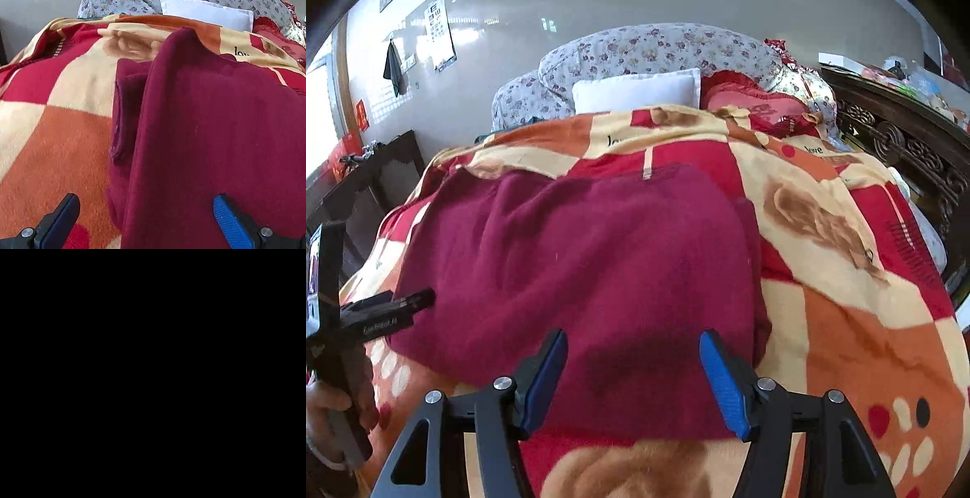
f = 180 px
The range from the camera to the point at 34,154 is 14 centimeters.
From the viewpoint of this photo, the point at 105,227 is 11 centimeters away.
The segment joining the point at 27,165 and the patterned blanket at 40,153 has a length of 2 centimeters.
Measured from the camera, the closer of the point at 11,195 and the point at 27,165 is the point at 11,195.
